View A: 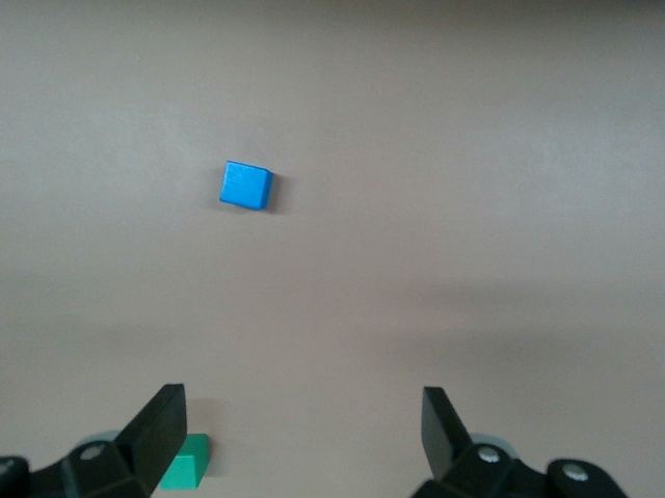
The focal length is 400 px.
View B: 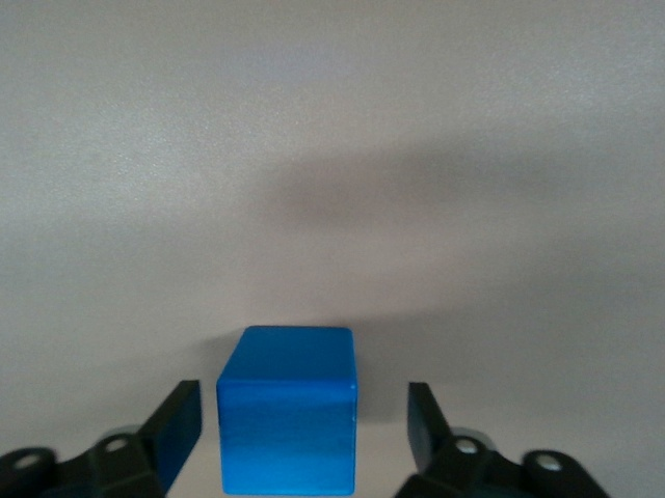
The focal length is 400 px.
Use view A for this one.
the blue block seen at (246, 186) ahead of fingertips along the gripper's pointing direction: 32.4 cm
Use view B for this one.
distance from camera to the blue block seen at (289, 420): 14.1 cm
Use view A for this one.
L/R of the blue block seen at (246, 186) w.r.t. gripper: left
